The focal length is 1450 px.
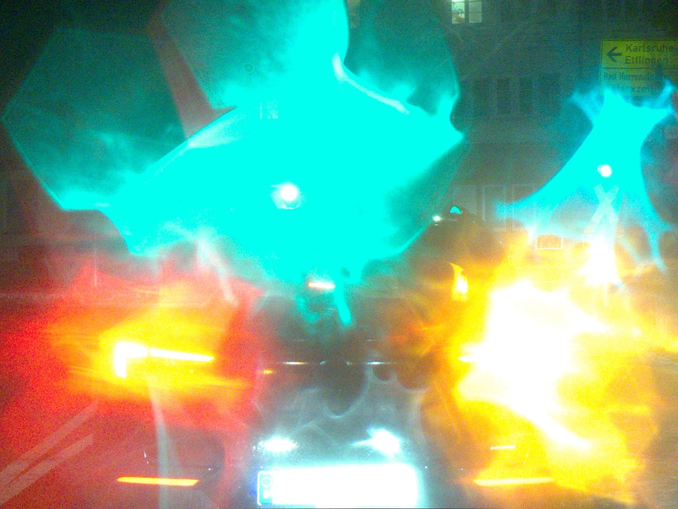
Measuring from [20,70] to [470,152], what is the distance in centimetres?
2881

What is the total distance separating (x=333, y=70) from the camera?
163 feet

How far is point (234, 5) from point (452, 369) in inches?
1837

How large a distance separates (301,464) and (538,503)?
2.63ft

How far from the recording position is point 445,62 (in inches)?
1931

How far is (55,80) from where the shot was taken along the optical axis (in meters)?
69.9

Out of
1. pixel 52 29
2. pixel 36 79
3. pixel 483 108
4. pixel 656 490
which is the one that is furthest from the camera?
pixel 36 79

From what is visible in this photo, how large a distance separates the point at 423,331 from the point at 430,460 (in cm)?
43

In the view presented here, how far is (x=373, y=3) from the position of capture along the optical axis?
49.6m

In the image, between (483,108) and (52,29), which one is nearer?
(483,108)

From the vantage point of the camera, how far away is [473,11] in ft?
161

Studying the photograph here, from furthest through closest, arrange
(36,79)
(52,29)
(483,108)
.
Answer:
1. (36,79)
2. (52,29)
3. (483,108)

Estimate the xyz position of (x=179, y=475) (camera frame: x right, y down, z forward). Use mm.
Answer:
(-533, 735, 4878)

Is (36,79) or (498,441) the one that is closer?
(498,441)

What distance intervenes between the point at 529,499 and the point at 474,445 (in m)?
0.26

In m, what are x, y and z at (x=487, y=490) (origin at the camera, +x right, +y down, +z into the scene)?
(0.49, 0.78, 4.80)

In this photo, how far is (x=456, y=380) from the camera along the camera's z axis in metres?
4.87

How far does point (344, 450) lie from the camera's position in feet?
15.8

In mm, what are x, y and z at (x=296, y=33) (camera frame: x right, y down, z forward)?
(-1451, -7571, 50153)

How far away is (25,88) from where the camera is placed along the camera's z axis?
2705 inches

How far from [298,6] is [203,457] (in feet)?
151

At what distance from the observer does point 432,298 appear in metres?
4.88
